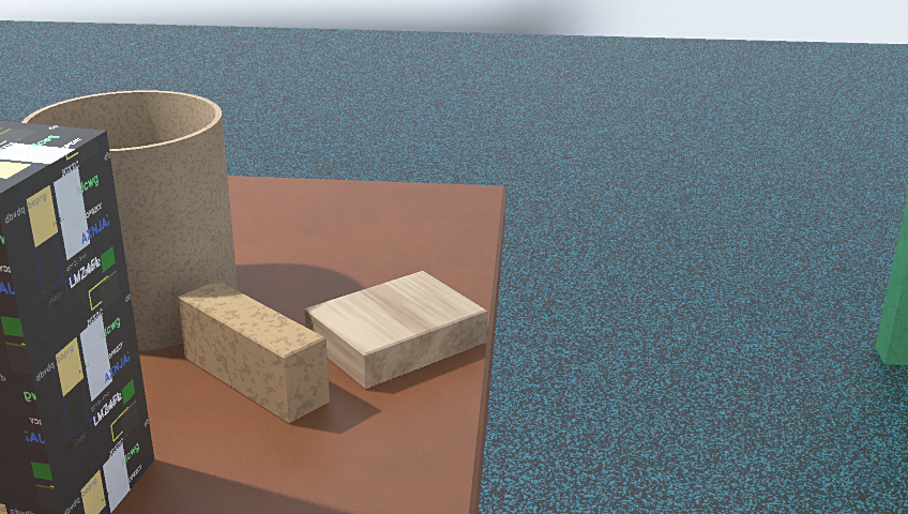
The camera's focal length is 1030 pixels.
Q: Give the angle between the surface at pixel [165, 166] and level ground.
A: 90°
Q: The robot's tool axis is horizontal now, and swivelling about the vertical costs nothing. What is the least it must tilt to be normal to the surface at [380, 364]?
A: 0°
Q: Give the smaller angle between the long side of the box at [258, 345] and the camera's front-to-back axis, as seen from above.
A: 47°
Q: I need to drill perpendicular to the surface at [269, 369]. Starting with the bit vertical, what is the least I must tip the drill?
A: 90°
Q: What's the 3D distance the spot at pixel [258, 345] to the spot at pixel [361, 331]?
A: 5.3 centimetres
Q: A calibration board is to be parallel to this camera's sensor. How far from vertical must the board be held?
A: 26°
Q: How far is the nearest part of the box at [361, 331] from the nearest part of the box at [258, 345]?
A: 1.7 centimetres
